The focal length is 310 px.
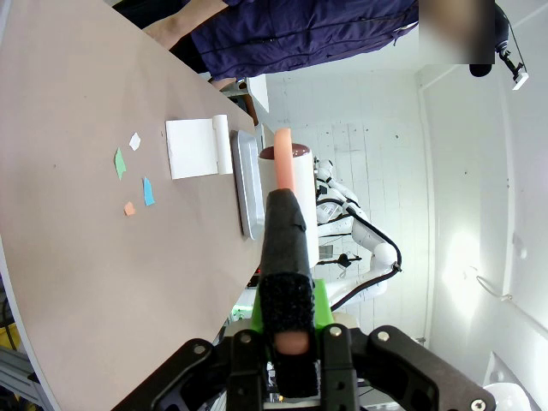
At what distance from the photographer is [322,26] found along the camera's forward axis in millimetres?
636

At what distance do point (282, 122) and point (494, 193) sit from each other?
2835 mm

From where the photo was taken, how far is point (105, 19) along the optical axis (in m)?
0.296

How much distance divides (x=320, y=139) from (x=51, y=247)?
13.243ft

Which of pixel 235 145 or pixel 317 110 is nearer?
pixel 235 145

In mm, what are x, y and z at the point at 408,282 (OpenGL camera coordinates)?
(1812, -855, -4044)

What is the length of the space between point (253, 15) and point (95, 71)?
1.472ft

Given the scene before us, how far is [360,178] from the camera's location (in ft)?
13.116

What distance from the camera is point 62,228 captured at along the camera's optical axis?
25.0 centimetres

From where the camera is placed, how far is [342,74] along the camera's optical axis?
12.667 ft

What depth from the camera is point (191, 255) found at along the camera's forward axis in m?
0.570

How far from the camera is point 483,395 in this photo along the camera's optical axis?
6.4cm

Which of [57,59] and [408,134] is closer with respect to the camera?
[57,59]

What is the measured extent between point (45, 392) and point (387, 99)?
4.368 metres

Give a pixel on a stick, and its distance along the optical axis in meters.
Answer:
(284, 161), 0.178 meters

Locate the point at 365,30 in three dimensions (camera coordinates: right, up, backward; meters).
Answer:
(0.214, 0.479, -0.655)

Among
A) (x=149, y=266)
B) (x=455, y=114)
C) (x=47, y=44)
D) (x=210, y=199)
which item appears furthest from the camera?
(x=455, y=114)

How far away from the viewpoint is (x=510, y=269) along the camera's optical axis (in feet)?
7.001
